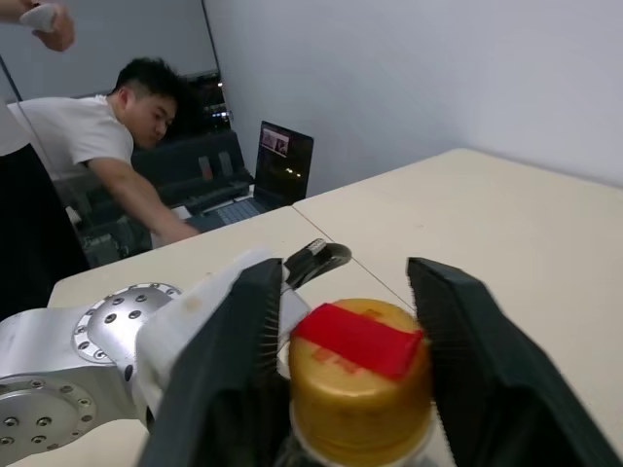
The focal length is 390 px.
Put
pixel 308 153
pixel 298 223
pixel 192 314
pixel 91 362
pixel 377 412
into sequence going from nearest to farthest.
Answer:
pixel 377 412 < pixel 192 314 < pixel 91 362 < pixel 298 223 < pixel 308 153

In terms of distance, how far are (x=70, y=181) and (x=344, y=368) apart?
1.06m

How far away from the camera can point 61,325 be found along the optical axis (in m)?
0.19

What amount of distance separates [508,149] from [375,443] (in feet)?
2.31

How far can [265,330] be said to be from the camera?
0.07 meters

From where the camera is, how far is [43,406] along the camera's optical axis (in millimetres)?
173

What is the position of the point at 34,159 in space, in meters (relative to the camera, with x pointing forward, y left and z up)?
(0.766, 0.558, 0.152)

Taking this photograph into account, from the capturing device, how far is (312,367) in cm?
8.0

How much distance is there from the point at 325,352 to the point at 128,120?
105.9cm

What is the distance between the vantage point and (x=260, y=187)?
3.276ft

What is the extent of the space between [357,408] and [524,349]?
0.102 feet

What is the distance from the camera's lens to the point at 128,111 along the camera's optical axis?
97.2cm

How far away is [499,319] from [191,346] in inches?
2.11

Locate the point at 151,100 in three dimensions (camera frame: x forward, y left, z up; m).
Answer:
(0.974, 0.404, 0.343)

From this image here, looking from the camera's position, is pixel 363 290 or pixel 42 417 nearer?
pixel 42 417

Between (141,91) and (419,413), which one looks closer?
(419,413)

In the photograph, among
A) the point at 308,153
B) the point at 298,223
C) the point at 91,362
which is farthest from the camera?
the point at 308,153

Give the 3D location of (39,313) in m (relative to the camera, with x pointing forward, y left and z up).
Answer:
(0.198, 0.142, -0.042)

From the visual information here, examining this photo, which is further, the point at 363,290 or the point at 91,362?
the point at 363,290

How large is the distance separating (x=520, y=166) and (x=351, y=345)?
0.66 metres

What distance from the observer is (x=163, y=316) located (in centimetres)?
9.8

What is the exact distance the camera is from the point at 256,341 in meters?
0.06

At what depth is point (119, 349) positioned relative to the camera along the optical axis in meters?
0.18
